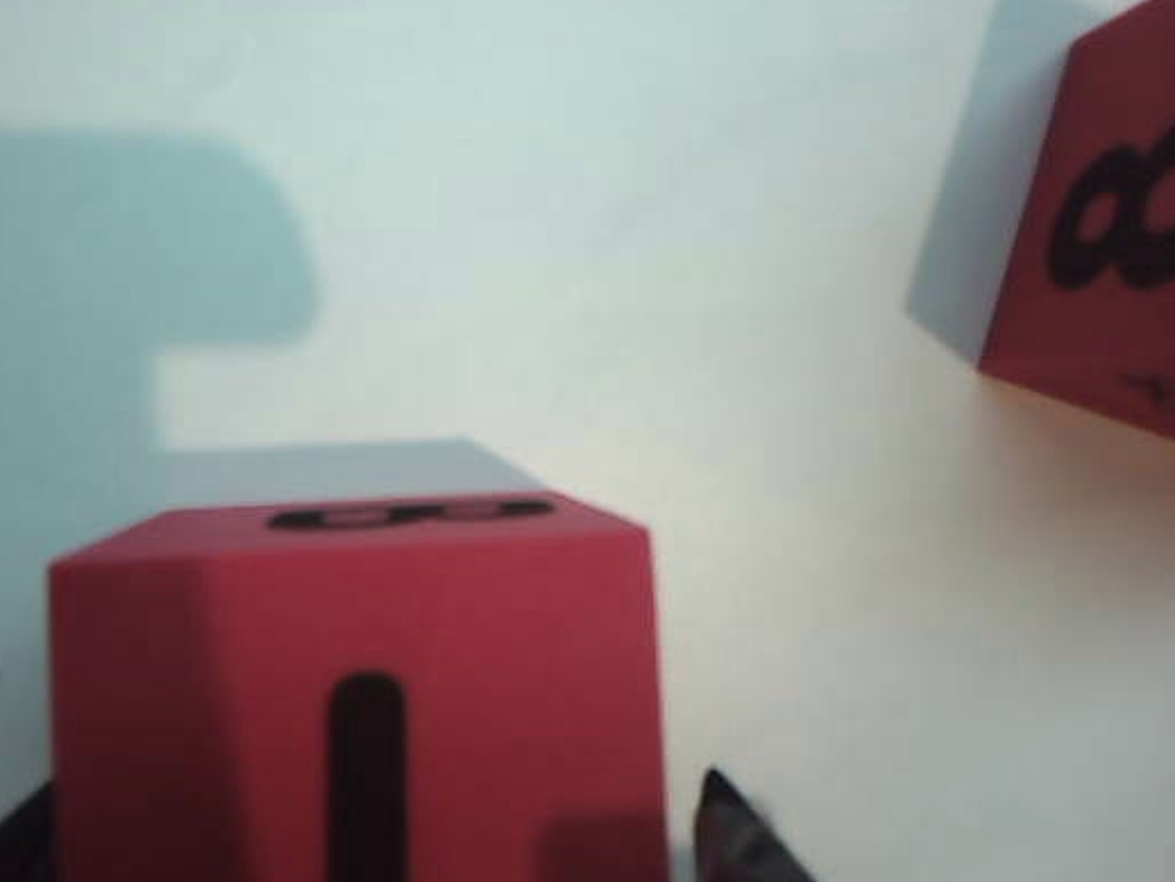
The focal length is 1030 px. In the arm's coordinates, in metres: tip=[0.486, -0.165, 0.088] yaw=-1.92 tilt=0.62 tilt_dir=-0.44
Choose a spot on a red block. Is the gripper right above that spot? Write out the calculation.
Red block: pixel (357, 733)
Going straight down, the gripper lands at: (392, 807)
Offset right in the image: about -0.003 m
Offset up in the image: about 0.009 m
Image right, in the arm's axes = (cos(yaw), sin(yaw)) = (cos(-1.92), sin(-1.92)) = (-0.342, -0.940)
Image up, in the arm's axes = (-sin(yaw), cos(yaw)) = (0.940, -0.342)
Move = offset right * image right + offset up * image up = -0.003 * (-0.342, -0.940) + 0.009 * (0.940, -0.342) = (0.009, 0.000) m
Goal = tip + move = (0.486, -0.165) + (0.009, 0.000) = (0.495, -0.165) m
Distance to move = sqrt(0.009^2 + 0.000^2) = 0.009 m
Lined up (within 0.02 m)? 0.009 < 0.02, so yes
